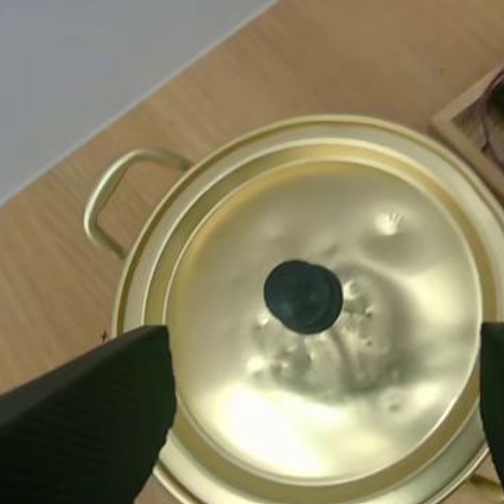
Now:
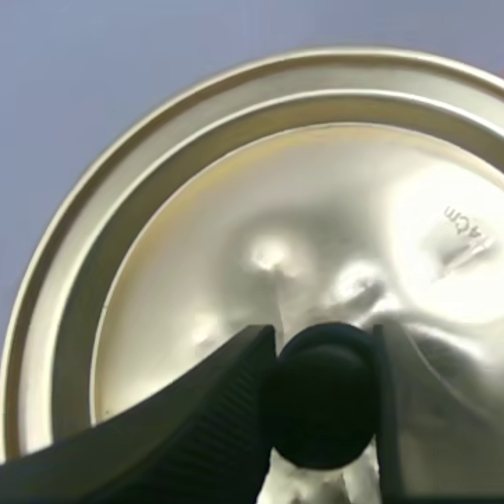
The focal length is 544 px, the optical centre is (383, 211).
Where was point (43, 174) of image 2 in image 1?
out of view
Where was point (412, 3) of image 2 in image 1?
out of view
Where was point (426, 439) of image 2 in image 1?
on the gripper
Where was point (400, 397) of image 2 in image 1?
on the gripper
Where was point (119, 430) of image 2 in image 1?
on the gripper
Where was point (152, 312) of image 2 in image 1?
out of view
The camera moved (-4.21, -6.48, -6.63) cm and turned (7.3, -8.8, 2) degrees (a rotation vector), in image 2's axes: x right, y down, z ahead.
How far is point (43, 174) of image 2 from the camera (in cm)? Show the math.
In image 1: out of view, so can't triangulate
Depth by eye ≈ 25.6 cm
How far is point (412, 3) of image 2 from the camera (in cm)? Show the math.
In image 1: out of view, so can't triangulate
Depth by eye ≈ 33.7 cm
